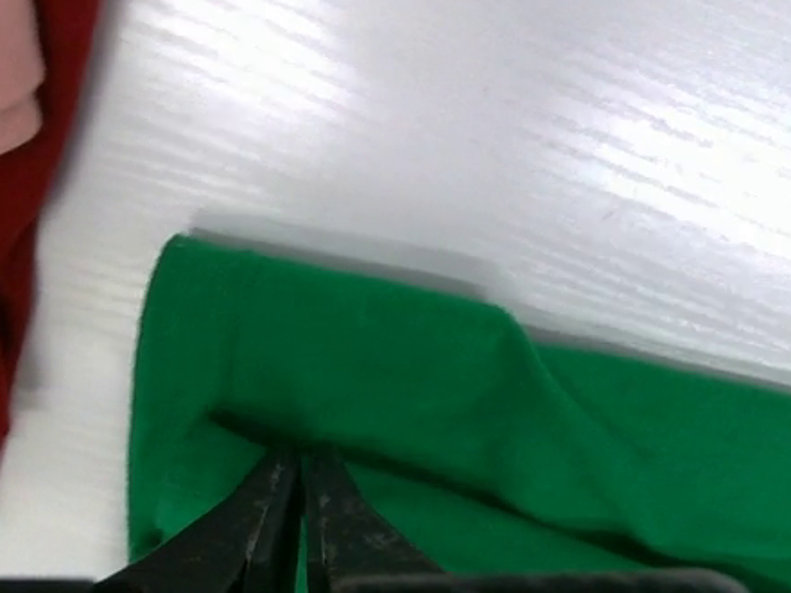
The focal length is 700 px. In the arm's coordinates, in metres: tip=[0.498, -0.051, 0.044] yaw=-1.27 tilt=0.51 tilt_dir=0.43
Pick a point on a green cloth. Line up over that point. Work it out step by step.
Green cloth: pixel (763, 486)
Spot straight below the gripper: (301, 453)
Gap right in the picture ≈ 0.106 m
Gap up in the picture ≈ -0.013 m
Picture right, in the arm's axes = (cos(yaw), sin(yaw)) = (cos(-1.27), sin(-1.27)) = (0.296, -0.955)
Picture up, in the arm's axes = (-sin(yaw), cos(yaw)) = (0.955, 0.296)
Move = gap right * picture right + gap up * picture up = 0.106 * (0.296, -0.955) + (-0.013) * (0.955, 0.296) = (0.019, -0.105) m
Goal = tip + move = (0.498, -0.051) + (0.019, -0.105) = (0.517, -0.156) m
Distance to move = sqrt(0.019^2 + (-0.105)^2) = 0.107 m
Lined up before the move (within 0.02 m)? 0.107 >= 0.02, so no
